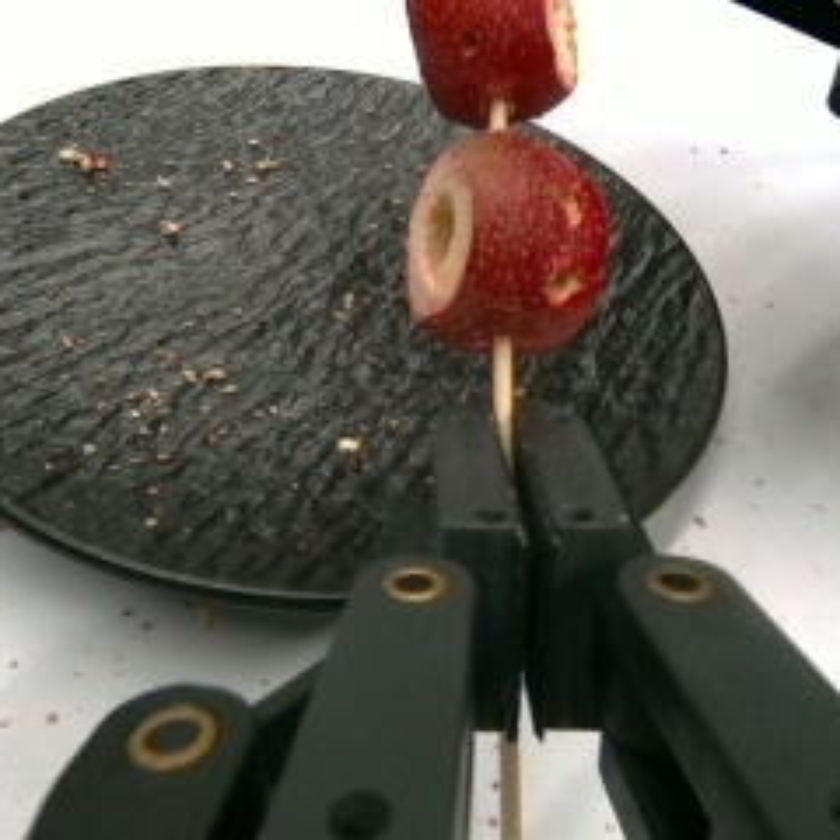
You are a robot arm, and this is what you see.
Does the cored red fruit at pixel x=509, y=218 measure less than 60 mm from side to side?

yes

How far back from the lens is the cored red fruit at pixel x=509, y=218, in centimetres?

Somewhere near 9.1 cm.

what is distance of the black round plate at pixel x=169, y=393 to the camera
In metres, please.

The depth is 0.171 m.

